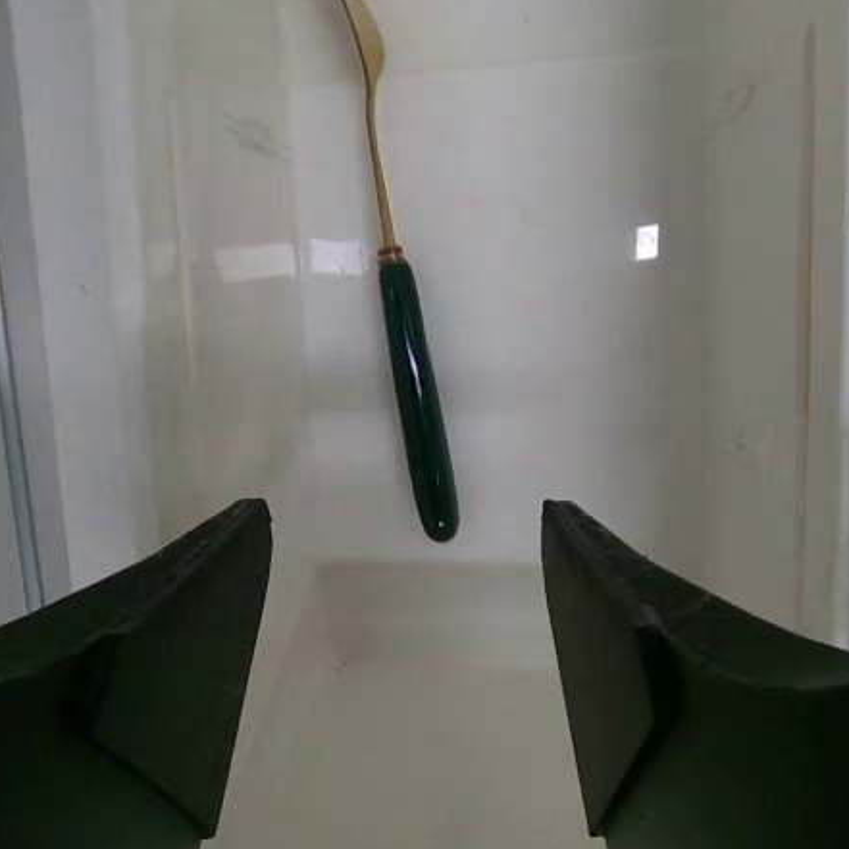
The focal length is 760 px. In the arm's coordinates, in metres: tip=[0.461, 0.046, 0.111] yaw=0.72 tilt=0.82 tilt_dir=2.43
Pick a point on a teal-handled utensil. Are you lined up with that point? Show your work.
Teal-handled utensil: pixel (420, 414)
Where the gripper would land if lowered vertically: (449, 468)
Offset right in the image: about -0.009 m
Offset up in the image: about 0.016 m
Image right, in the arm's axes = (cos(yaw), sin(yaw)) = (cos(0.72), sin(0.72)) = (0.752, 0.659)
Image up, in the arm's axes = (-sin(yaw), cos(yaw)) = (-0.659, 0.752)
Move = offset right * image right + offset up * image up = -0.009 * (0.752, 0.659) + 0.016 * (-0.659, 0.752) = (-0.017, 0.006) m
Goal = tip + move = (0.461, 0.046) + (-0.017, 0.006) = (0.444, 0.052) m
Length of the move = sqrt((-0.017)^2 + 0.006^2) = 0.018 m
Lined up (within 0.02 m)? 0.018 < 0.02, so yes
